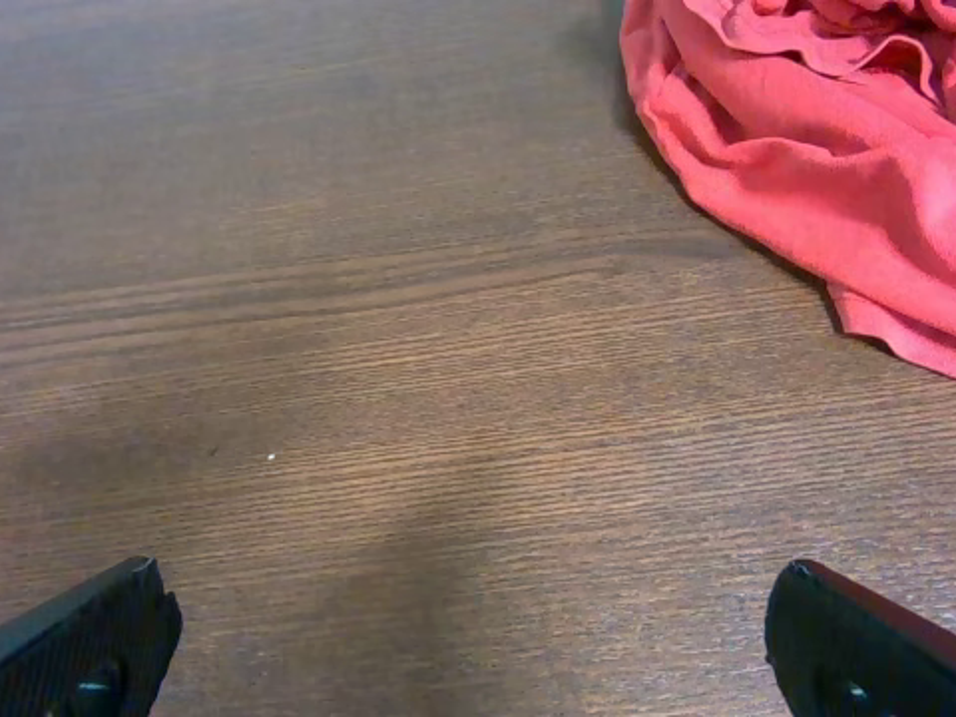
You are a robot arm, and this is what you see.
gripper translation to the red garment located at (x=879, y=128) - Right by 14.2 centimeters, up by 5.1 centimeters, forward by 16.4 centimeters
